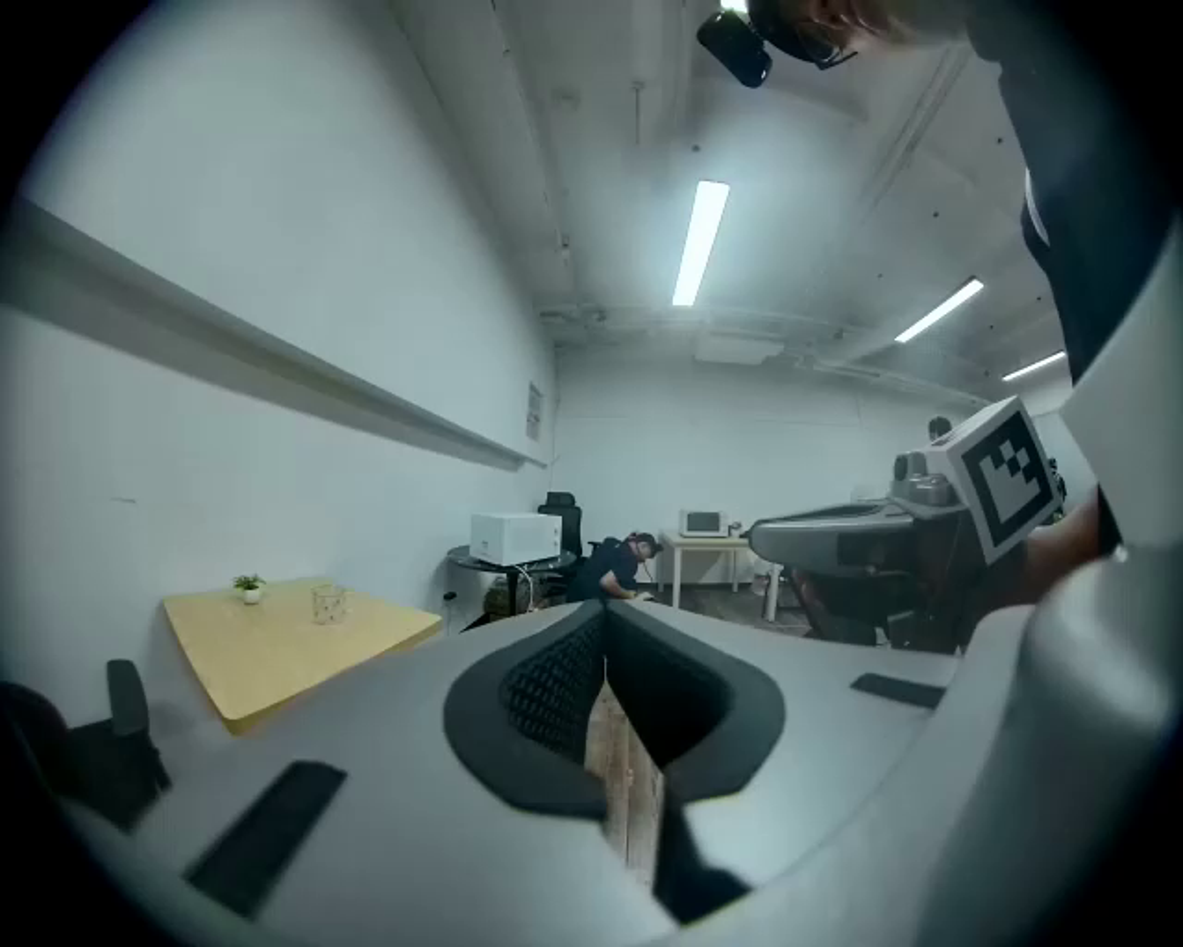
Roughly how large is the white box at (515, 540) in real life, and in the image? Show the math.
Physical size ≈ 50.6 cm
Opposite edges: (470, 540), (559, 540)
Size in the image = 559 - 470 = 89 px
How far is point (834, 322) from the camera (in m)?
2.394
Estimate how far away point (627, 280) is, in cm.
234.1
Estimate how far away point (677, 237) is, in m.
1.796
